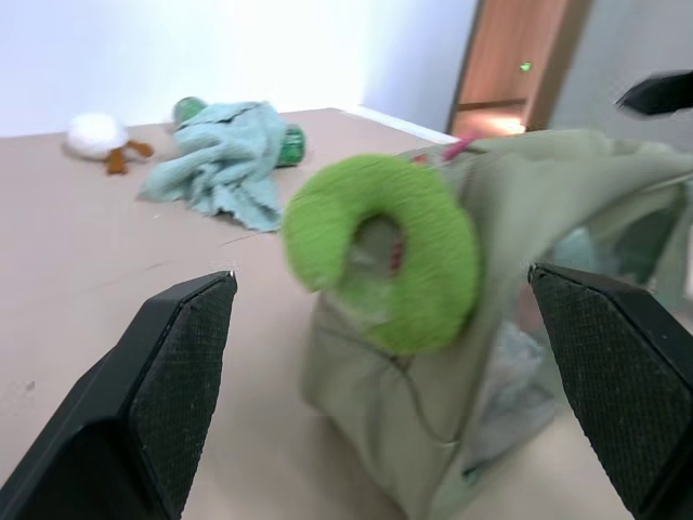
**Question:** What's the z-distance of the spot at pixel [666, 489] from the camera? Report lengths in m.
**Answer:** Maybe 0.061m.

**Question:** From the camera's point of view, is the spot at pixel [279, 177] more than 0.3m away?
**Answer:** yes

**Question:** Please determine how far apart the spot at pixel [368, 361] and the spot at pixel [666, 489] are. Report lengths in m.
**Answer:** It's about 0.133m.

